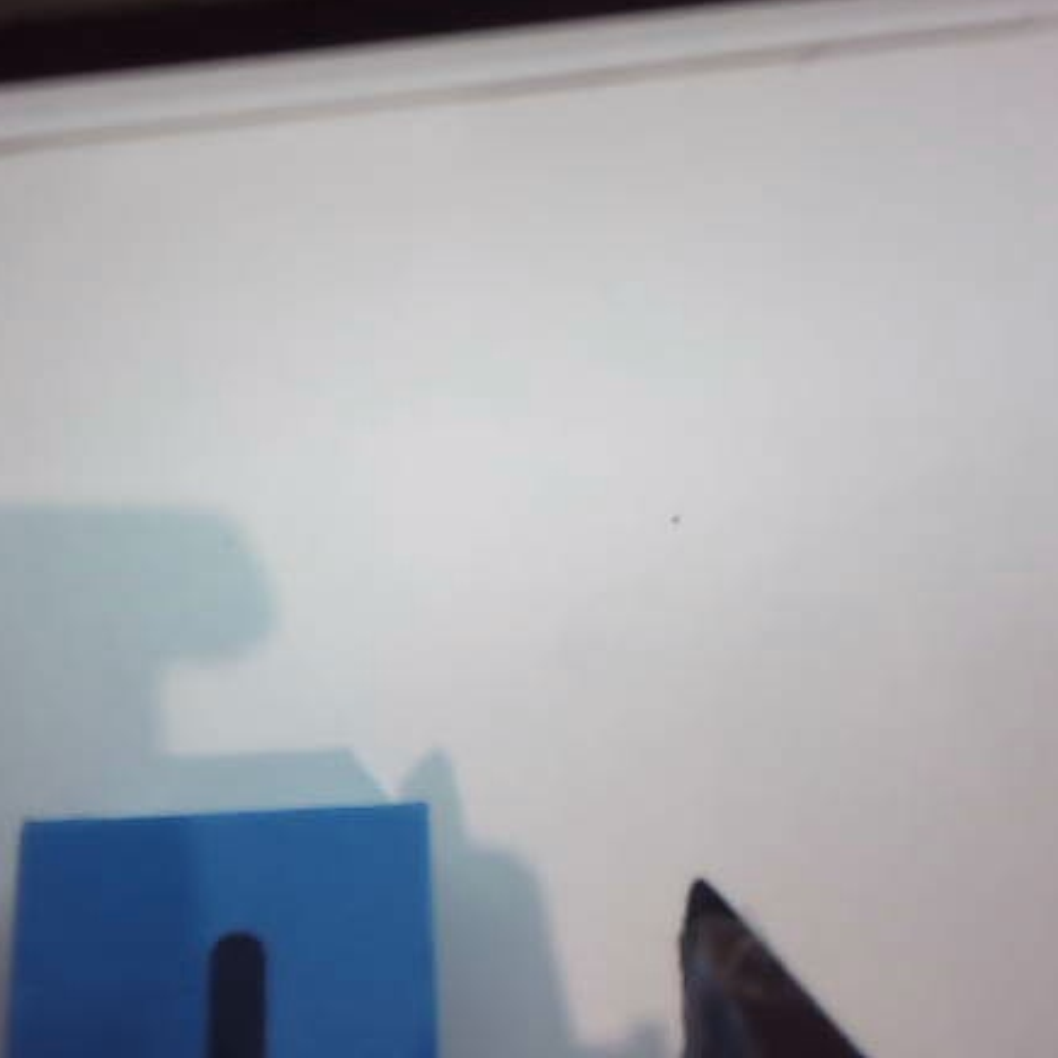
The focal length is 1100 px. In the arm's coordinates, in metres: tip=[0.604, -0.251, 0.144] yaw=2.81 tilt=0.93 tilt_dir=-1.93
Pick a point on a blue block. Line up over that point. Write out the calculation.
Blue block: at (129, 901)
Going straight down, the gripper lands at: (338, 936)
Offset right in the picture ≈ -0.024 m
Offset up in the picture ≈ 0.003 m
Picture right, in the arm's axes = (cos(yaw), sin(yaw)) = (cos(2.81), sin(2.81)) = (-0.946, 0.326)
Picture up, in the arm's axes = (-sin(yaw), cos(yaw)) = (-0.326, -0.946)
Move = offset right · picture right + offset up · picture up = -0.024 · (-0.946, 0.326) + 0.003 · (-0.326, -0.946) = (0.022, -0.011) m
New position = tip + move = (0.604, -0.251) + (0.022, -0.011) = (0.626, -0.262) m
Length of the move = √(0.022² + (-0.011)²) = 0.025 m
Lined up before moving (within 0.02 m)? 0.025 ≥ 0.02, so no
